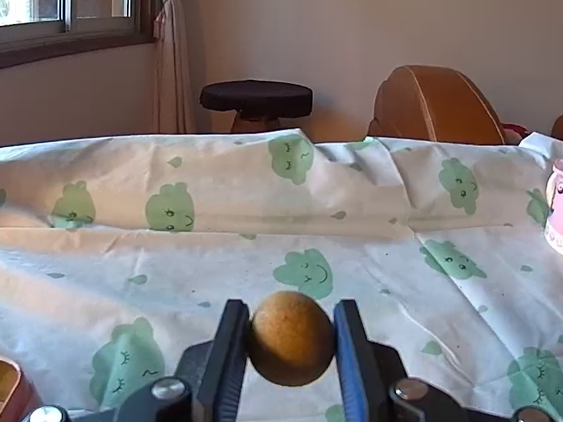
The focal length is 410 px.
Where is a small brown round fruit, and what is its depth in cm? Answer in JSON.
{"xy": [292, 347], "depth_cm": 10.3}
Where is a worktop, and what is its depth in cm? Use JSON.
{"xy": [236, 260], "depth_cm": 31.2}
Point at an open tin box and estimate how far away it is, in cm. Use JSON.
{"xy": [0, 373], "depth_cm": 14.1}
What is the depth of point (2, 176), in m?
0.33
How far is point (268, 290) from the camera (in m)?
0.28
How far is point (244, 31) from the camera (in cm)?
235.1
